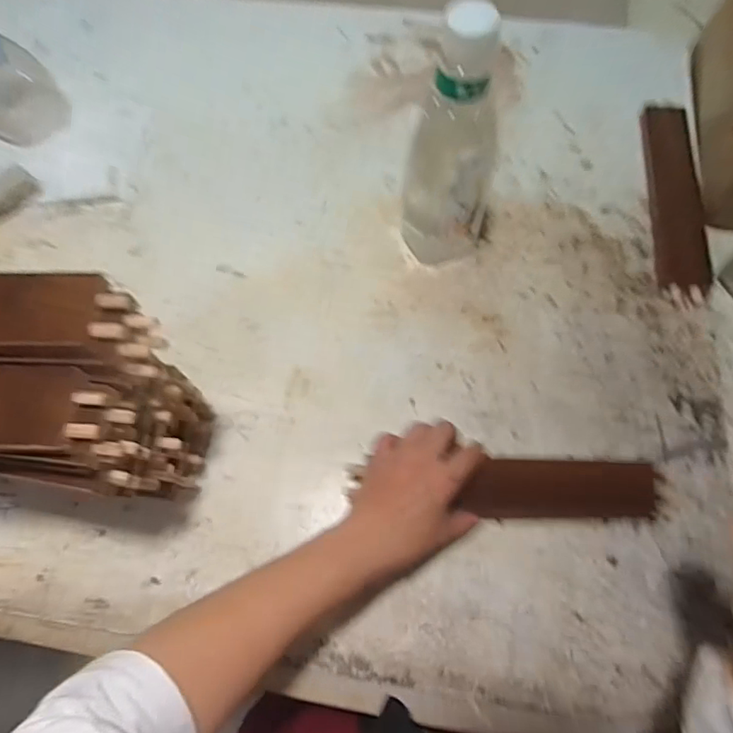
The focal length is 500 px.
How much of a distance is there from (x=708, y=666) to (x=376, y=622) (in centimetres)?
23.5

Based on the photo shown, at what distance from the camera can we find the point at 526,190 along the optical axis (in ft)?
1.977

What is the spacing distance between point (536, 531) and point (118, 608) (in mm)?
372

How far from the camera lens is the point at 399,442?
0.422 meters

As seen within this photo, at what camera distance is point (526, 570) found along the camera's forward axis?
1.418 feet

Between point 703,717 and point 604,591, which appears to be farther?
point 604,591

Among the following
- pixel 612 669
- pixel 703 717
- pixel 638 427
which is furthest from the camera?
pixel 638 427

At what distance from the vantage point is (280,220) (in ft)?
1.982

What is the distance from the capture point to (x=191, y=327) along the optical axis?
1.759 feet

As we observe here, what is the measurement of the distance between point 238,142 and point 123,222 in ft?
0.591

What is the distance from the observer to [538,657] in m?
0.410

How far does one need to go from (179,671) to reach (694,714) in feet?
0.989

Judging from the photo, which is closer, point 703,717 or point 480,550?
point 703,717

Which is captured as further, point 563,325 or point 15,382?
point 563,325

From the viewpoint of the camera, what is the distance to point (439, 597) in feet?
1.402

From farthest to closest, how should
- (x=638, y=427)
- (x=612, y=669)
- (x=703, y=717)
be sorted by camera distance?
(x=638, y=427) > (x=612, y=669) > (x=703, y=717)

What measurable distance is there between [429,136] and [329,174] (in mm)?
224

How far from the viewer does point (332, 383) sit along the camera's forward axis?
0.511 metres

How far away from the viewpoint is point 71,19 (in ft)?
2.412

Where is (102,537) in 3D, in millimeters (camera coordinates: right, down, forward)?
(-242, 157, 455)

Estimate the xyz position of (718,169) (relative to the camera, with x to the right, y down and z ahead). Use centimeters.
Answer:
(38.4, -21.5, 56.1)

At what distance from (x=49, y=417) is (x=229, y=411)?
21.0cm

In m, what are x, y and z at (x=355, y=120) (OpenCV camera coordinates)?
(-0.014, -0.315, 0.658)
